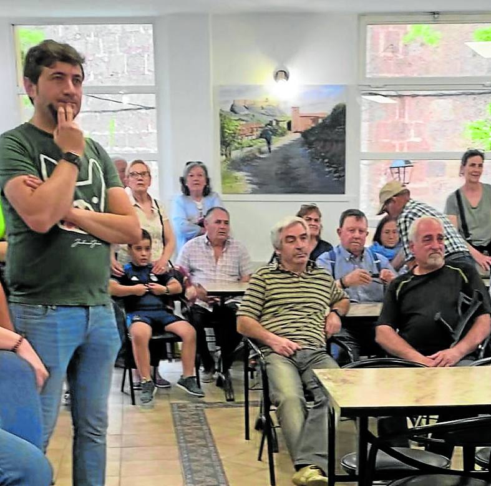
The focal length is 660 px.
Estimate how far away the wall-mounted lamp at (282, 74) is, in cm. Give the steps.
Endpoints: (273, 75), (289, 75)
Real size ~ 15.1 cm
Size in pixels = 289 - 273 = 16 px
Depth = focal length * real size / size in pixels = 660 * 15.1 / 16 = 622.9 cm
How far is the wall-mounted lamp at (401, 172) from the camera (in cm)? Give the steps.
Endpoints: (405, 159), (405, 185)
Real size ~ 25.1 cm
Size in pixels = 185 - 159 = 26 px
Depth = focal length * real size / size in pixels = 660 * 25.1 / 26 = 637.2 cm
